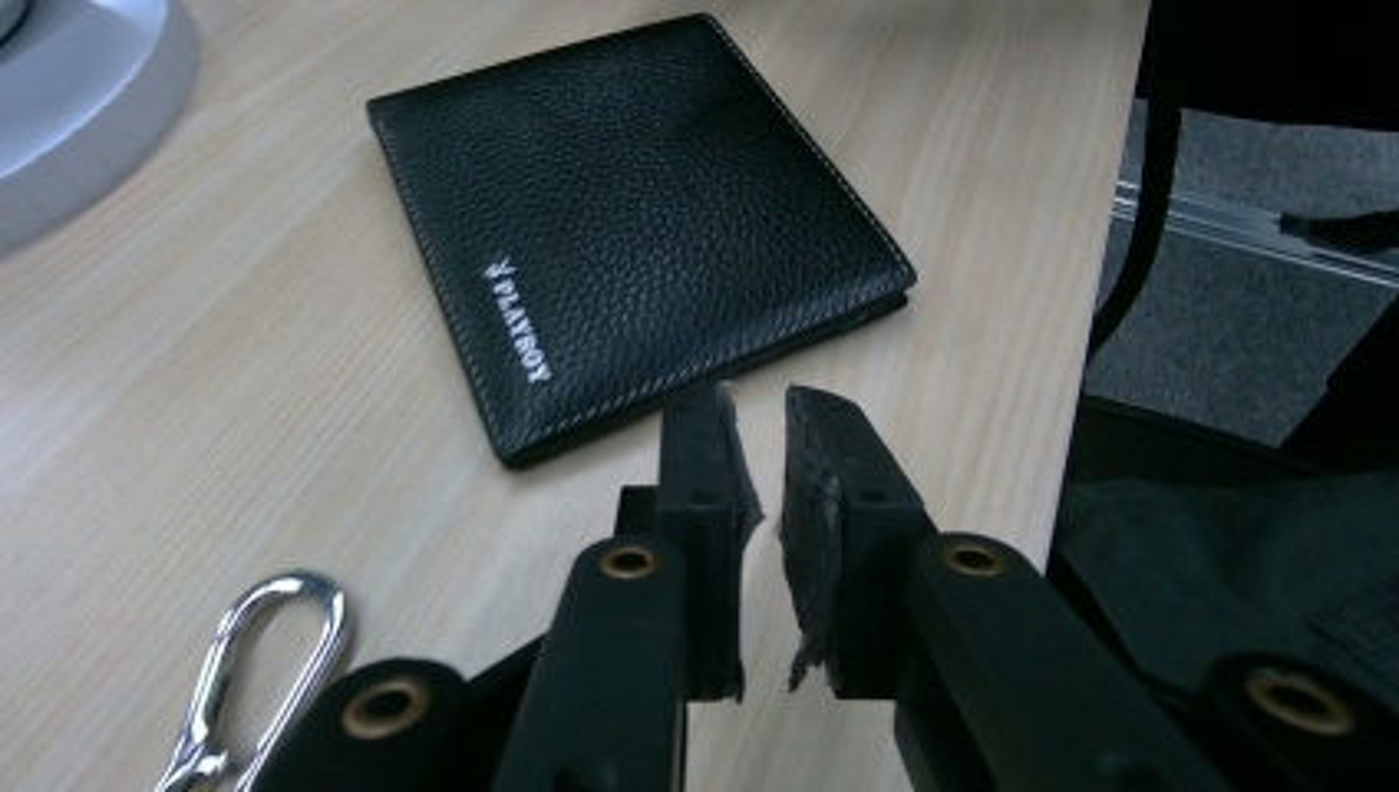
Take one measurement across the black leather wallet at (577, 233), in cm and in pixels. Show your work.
Real size: about 9.8 cm
Opposite edges: (436, 286), (814, 146)
Size in the image = sqrt((814 - 436)^2 + (286 - 146)^2) = 403 px
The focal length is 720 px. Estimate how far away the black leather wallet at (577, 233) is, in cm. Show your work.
Distance = focal length * real size / size in the image = 720 * 9.8 / 403 = 17.5 cm
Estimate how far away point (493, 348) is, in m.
0.15
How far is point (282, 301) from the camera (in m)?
0.17
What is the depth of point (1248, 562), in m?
0.24
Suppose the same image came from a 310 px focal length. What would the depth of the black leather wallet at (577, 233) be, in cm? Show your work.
Distance = focal length * real size / size in the image = 310 * 9.8 / 403 = 7.5 cm
